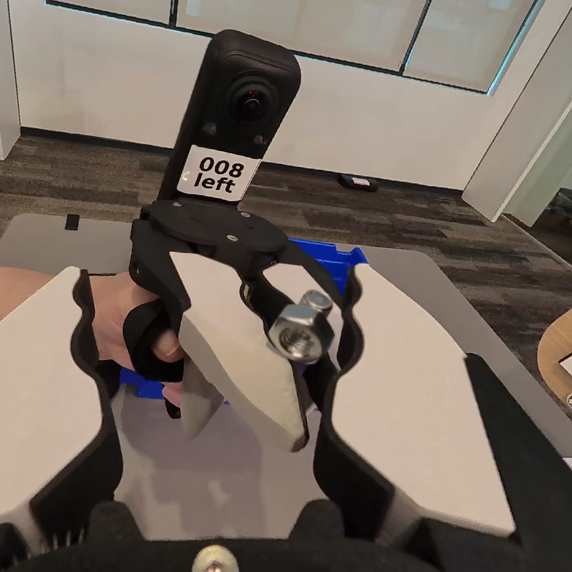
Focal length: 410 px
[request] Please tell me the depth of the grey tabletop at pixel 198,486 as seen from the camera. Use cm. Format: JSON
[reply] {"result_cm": 36.4}
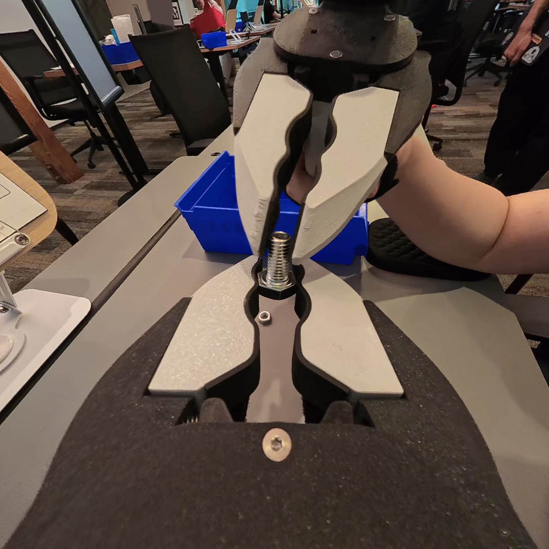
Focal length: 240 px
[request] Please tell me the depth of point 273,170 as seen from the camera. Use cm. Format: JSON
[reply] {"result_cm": 9.8}
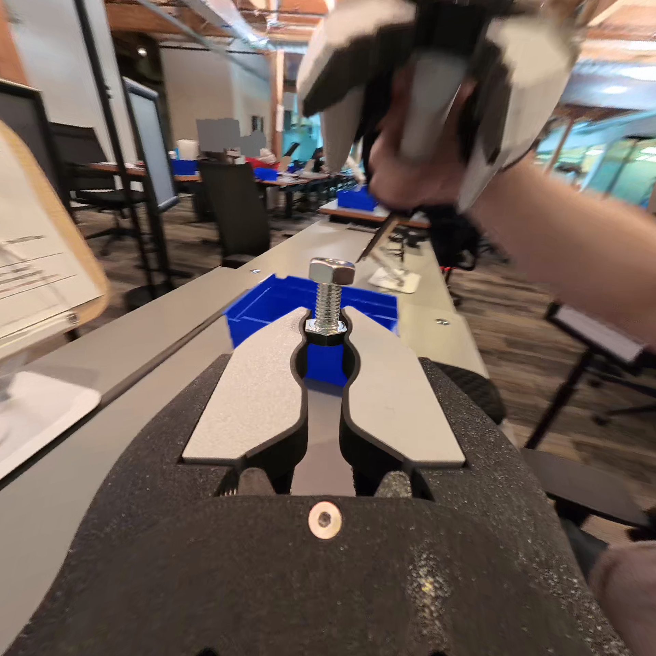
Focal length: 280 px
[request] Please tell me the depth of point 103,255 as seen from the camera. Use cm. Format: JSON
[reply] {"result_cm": 274.7}
